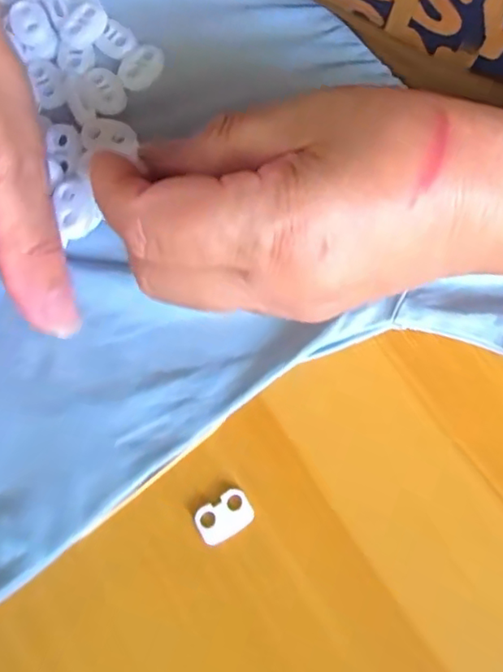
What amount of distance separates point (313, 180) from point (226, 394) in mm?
88

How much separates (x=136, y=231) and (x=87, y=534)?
0.350 feet

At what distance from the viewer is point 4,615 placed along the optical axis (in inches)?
7.76

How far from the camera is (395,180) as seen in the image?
5.56 inches

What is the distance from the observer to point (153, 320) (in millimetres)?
214

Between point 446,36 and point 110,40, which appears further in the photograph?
point 110,40

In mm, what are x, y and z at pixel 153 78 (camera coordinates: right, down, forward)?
(-41, -108, 235)

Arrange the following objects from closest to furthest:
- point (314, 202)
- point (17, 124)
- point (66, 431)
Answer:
1. point (314, 202)
2. point (17, 124)
3. point (66, 431)

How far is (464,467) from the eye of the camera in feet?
0.651

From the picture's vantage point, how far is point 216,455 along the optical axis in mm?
203

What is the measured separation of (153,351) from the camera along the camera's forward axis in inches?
8.30

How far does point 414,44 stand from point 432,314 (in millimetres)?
105

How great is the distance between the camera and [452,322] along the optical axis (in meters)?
0.198

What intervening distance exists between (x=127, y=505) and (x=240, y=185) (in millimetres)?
117

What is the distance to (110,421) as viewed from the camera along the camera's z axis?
8.04 inches

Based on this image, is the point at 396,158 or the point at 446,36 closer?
the point at 396,158

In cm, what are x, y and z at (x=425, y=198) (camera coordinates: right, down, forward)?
(4.6, -3.6, 14.4)

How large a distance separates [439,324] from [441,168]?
7.1 centimetres

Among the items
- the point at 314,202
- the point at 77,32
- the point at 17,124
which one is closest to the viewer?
the point at 314,202

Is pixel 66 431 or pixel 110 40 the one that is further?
pixel 110 40

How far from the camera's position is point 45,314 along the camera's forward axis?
0.201 meters

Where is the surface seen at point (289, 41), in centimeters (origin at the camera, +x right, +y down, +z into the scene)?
(1.6, -12.5, 23.3)

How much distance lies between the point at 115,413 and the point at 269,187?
103 millimetres
